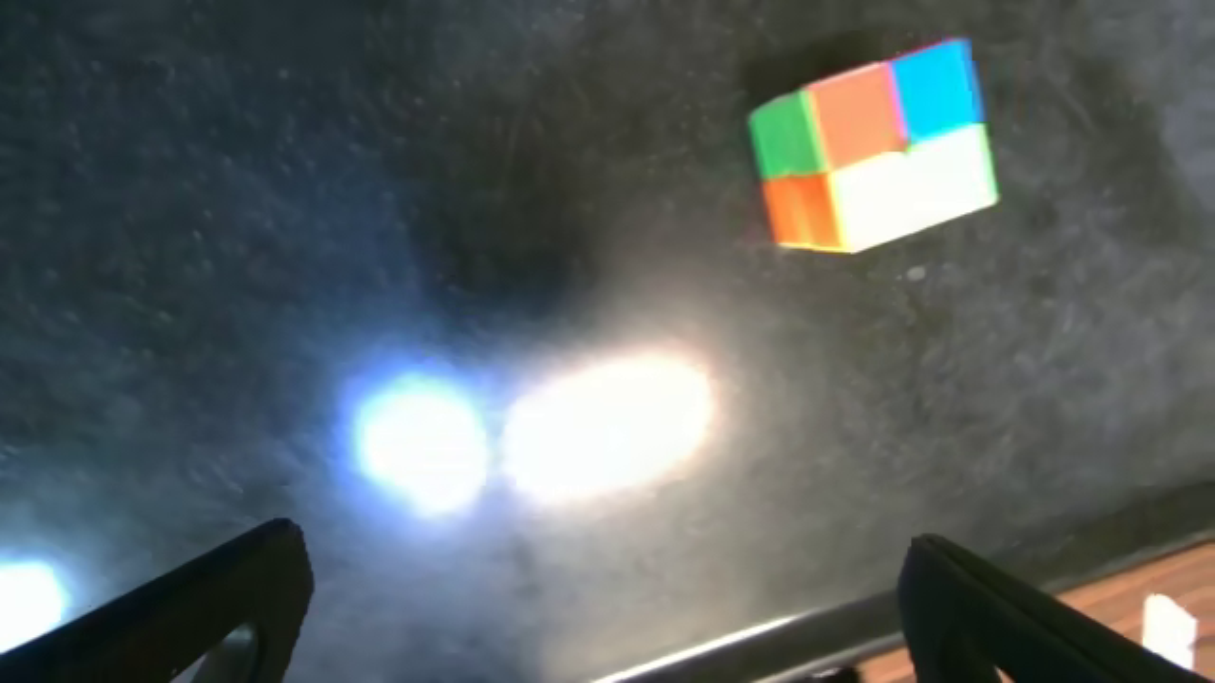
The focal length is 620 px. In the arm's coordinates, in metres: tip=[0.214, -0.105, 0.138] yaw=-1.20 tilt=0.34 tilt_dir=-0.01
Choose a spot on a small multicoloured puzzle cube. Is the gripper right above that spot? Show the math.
Small multicoloured puzzle cube: pixel (870, 141)
Spot straight below the gripper: (562, 364)
Offset right in the image ≈ 0.086 m
Offset up in the image ≈ 0.076 m
Image right, in the arm's axes = (cos(yaw), sin(yaw)) = (cos(-1.20), sin(-1.20)) = (0.362, -0.932)
Image up, in the arm's axes = (-sin(yaw), cos(yaw)) = (0.932, 0.362)
Move = offset right × image right + offset up × image up = 0.086 × (0.362, -0.932) + 0.076 × (0.932, 0.362) = (0.102, -0.053) m
Target = tip + move = (0.214, -0.105) + (0.102, -0.053) = (0.316, -0.158) m
Length of the move = √(0.102² + (-0.053)²) = 0.115 m
Lined up (within 0.02 m)? 0.115 ≥ 0.02, so no
